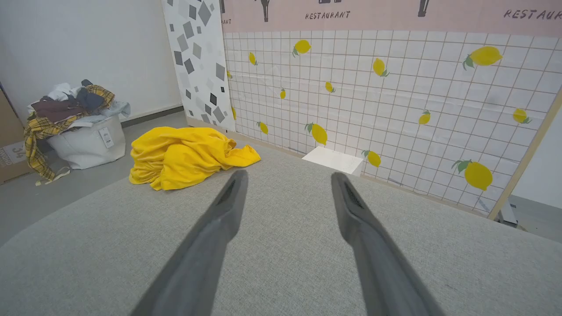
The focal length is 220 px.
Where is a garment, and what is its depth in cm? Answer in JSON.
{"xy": [178, 155], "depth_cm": 38.2}
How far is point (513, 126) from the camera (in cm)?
59.8
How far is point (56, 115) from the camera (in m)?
0.992
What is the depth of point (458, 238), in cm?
28.4
